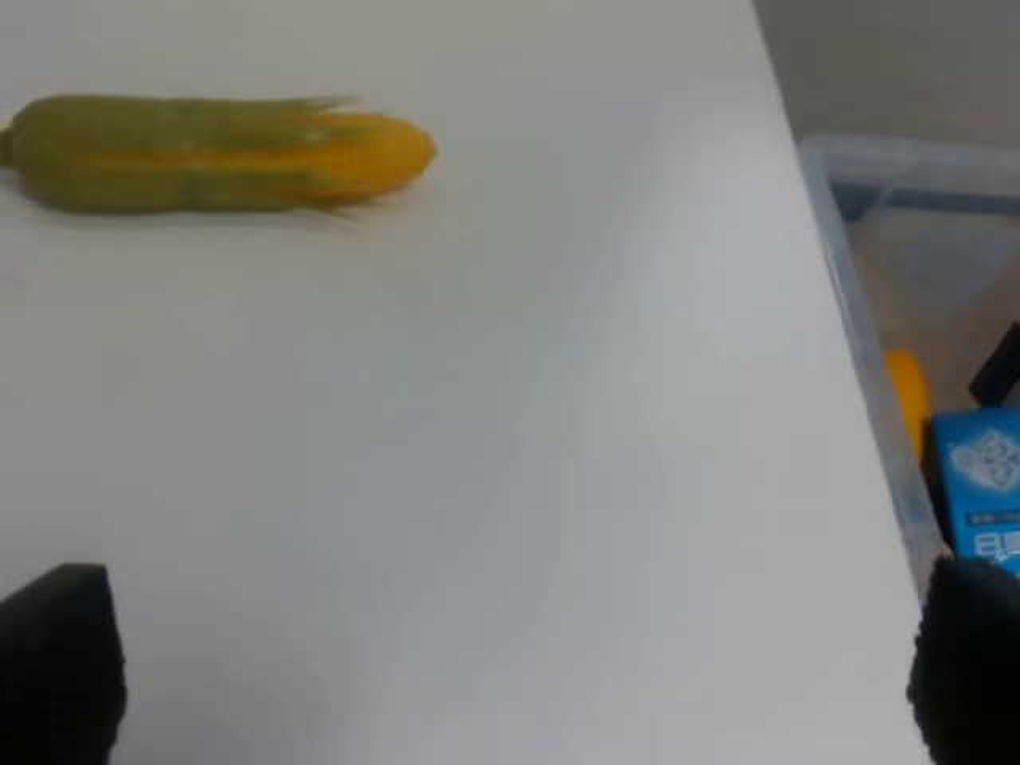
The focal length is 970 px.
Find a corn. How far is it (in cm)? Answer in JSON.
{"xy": [86, 152], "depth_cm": 43.0}
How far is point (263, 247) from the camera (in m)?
0.466
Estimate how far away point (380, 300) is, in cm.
46.1
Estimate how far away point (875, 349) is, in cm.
50.4
